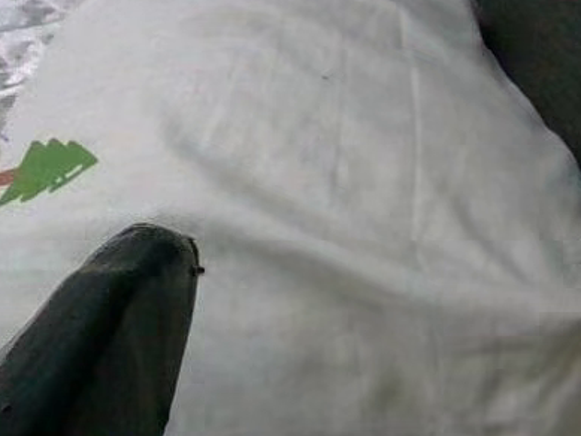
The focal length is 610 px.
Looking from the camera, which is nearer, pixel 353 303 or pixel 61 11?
pixel 353 303

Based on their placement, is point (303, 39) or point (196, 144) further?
point (303, 39)

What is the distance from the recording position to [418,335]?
222mm

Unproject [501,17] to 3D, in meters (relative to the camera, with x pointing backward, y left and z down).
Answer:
(-0.428, -0.154, -0.146)

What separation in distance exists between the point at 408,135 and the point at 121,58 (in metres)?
0.16

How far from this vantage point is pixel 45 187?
0.29 meters

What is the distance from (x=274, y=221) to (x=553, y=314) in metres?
0.11

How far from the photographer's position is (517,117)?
30.3cm

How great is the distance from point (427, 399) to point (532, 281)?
0.202 feet

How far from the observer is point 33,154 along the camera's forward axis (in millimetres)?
307

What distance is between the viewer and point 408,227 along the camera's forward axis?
0.796 feet

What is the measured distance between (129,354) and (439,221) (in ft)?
0.62

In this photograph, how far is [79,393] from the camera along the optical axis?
0.208 feet

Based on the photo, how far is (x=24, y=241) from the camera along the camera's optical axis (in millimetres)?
271

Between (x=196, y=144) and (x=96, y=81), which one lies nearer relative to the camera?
(x=196, y=144)

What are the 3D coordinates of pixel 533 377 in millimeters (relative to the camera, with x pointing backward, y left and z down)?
(-214, -89, 58)

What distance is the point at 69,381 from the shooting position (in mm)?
63
